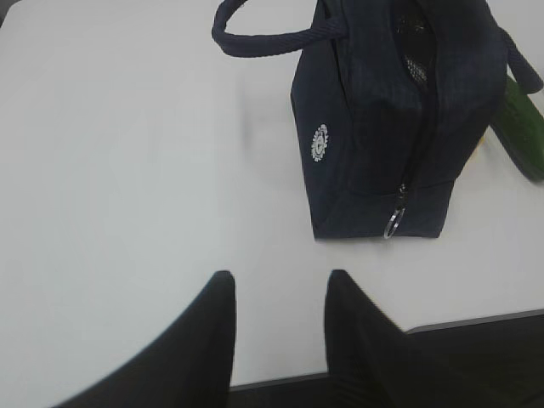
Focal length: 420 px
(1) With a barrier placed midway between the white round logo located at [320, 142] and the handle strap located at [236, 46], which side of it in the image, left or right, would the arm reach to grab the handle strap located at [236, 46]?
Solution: left
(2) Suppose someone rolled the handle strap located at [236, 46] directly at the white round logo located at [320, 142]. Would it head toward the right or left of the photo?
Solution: right
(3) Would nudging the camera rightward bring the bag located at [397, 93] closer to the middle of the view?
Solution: yes
